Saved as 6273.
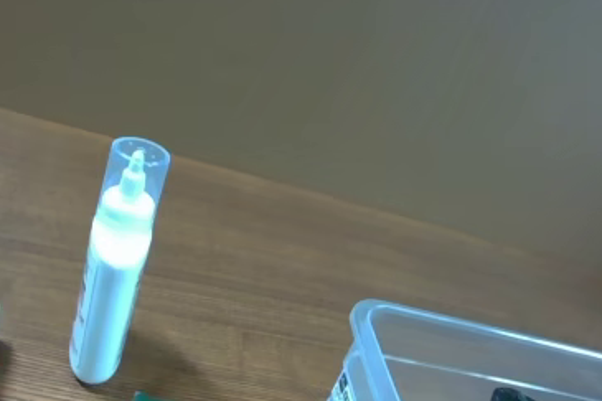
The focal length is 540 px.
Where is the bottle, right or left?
left
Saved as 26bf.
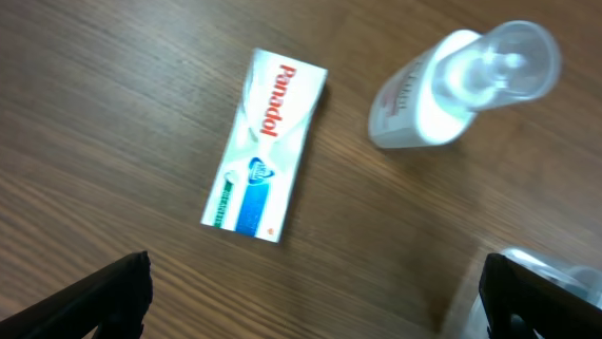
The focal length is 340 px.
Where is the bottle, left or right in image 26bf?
right
